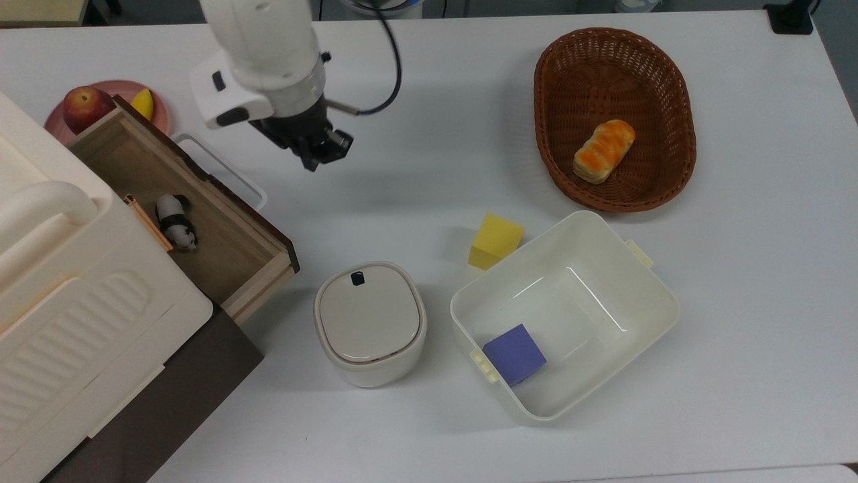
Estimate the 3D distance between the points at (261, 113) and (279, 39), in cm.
10.8
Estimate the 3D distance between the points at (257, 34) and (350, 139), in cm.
22.7
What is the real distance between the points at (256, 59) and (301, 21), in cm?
5.0
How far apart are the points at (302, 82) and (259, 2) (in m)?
0.109
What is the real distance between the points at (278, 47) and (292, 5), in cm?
3.9
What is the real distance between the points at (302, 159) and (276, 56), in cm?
25.5
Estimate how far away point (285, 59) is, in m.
0.519
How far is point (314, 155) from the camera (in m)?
0.735
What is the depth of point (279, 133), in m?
0.642
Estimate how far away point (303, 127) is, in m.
0.634
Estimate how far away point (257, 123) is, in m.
0.706
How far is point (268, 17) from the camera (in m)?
0.467
